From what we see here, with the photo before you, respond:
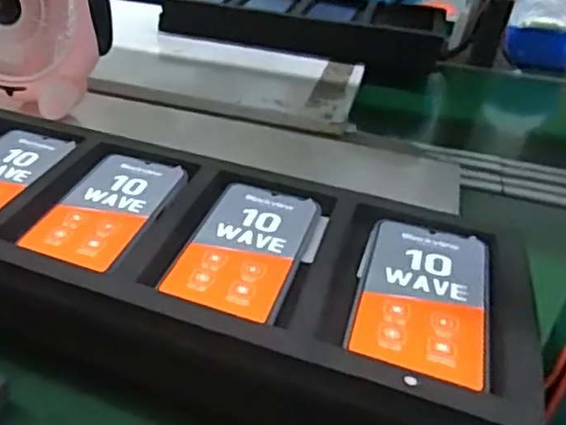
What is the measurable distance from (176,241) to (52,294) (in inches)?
4.04

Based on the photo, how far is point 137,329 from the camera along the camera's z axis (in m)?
0.410

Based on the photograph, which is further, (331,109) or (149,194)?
(331,109)

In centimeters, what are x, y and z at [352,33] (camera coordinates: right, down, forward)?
(10.9, -30.8, 119.1)

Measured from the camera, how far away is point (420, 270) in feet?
1.651

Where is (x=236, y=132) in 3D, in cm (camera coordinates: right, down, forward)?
(-6.6, -11.1, 91.2)

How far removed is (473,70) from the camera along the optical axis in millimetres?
1332

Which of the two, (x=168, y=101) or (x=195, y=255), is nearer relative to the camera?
(x=195, y=255)

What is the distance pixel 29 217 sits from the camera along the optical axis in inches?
18.73

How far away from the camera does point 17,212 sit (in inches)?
18.62

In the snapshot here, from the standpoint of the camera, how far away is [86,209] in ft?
1.650

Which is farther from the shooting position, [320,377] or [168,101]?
[168,101]

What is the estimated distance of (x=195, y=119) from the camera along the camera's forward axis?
36.45 inches

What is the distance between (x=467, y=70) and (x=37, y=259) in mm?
1066

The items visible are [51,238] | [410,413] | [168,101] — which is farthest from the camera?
[168,101]

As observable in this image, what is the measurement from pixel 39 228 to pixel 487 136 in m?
1.095

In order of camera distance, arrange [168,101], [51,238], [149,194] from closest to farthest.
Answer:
[51,238], [149,194], [168,101]

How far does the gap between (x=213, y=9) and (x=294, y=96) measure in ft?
1.073

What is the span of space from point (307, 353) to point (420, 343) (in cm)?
7.8

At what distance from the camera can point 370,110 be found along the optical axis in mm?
1100

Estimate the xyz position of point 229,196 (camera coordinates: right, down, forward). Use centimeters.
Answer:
(-4.6, -1.3, 55.3)

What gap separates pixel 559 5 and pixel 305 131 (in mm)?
635

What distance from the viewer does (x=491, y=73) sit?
1.334 metres
